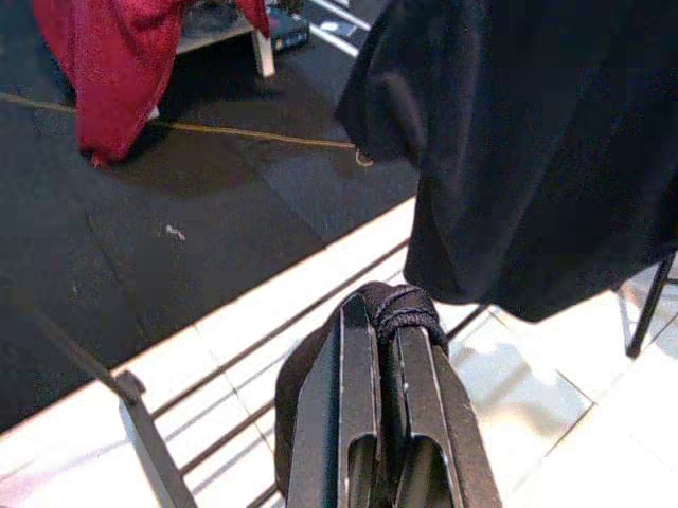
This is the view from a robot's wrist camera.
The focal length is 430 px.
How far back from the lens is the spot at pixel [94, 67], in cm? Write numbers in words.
one hundred eight centimetres
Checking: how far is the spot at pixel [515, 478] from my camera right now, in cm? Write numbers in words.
seventy-seven centimetres
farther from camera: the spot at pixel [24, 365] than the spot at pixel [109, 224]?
no
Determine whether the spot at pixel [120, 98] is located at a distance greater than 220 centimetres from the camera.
no
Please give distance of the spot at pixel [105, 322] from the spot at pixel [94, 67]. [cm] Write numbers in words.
sixty-five centimetres
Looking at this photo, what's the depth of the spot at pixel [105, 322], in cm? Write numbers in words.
ninety-one centimetres
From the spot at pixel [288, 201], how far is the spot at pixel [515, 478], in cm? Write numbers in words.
seventy-nine centimetres
